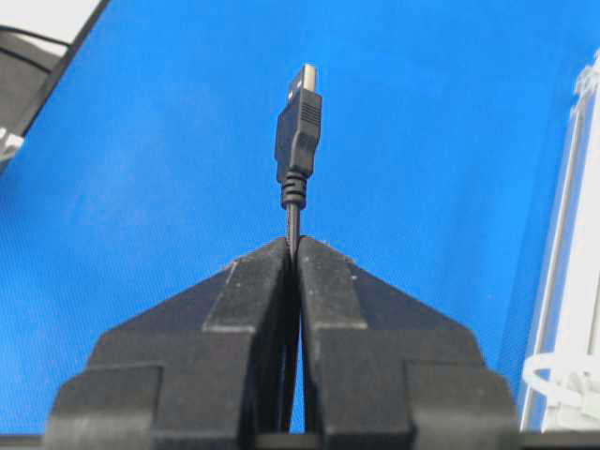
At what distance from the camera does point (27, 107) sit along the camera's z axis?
11.53 inches

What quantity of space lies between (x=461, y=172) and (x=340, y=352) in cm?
22.6

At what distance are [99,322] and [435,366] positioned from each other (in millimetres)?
199

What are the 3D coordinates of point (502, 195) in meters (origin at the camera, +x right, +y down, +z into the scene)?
(0.096, -0.018, 0.282)

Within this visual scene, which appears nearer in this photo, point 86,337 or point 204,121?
point 86,337

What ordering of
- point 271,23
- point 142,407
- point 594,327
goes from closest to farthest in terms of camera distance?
1. point 142,407
2. point 594,327
3. point 271,23

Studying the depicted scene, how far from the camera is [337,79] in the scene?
30.4 centimetres

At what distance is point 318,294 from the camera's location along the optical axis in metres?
0.102

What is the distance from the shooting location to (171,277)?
256 millimetres

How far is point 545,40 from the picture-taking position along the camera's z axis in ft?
1.055

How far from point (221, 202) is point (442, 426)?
215mm

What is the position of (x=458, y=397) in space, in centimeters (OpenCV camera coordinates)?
(1.8, 1.9, 6.9)

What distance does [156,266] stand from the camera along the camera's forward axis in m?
0.258

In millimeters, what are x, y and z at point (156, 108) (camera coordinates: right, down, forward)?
(-67, -60, 291)

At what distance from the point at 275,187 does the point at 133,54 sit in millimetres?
102

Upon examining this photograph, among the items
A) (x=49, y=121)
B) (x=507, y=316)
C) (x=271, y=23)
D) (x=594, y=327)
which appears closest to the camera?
(x=594, y=327)

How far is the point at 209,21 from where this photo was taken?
1.030 ft

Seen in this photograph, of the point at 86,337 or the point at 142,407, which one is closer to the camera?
the point at 142,407

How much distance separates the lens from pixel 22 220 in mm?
264

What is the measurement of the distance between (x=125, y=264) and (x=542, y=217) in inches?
7.36

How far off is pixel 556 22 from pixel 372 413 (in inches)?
12.62

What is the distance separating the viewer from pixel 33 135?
282 mm
